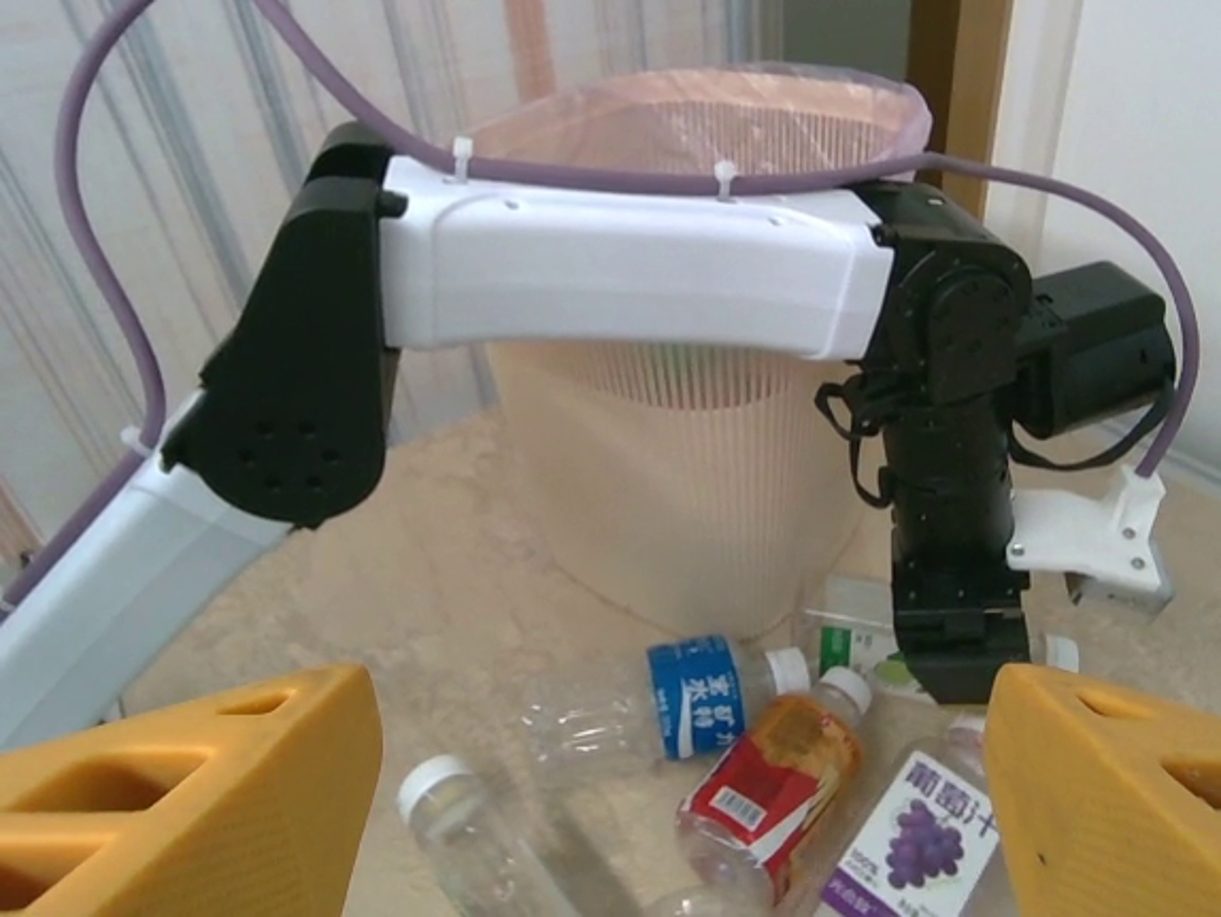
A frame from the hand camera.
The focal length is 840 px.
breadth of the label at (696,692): 46 mm
